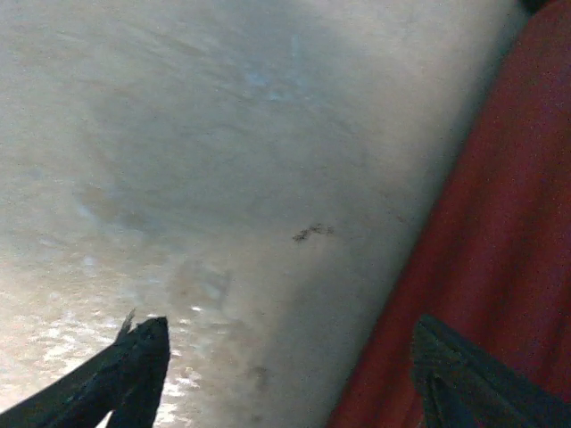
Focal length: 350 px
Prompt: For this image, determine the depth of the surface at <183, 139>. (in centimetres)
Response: 14.6

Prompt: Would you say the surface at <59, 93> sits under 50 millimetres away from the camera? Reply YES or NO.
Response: NO

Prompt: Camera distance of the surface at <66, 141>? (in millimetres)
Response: 129

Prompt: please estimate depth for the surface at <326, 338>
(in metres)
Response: 0.173

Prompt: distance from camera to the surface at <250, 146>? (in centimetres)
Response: 15.8

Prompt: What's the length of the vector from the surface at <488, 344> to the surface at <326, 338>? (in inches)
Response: 2.8

